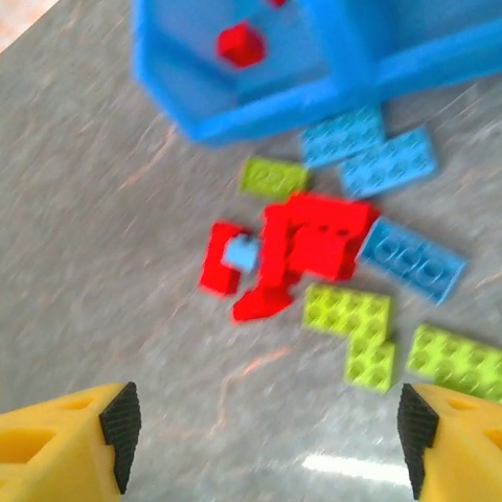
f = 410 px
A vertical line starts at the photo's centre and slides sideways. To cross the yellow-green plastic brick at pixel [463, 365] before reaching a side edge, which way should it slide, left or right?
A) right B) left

A

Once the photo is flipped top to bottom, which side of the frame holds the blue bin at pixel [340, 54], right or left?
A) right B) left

A

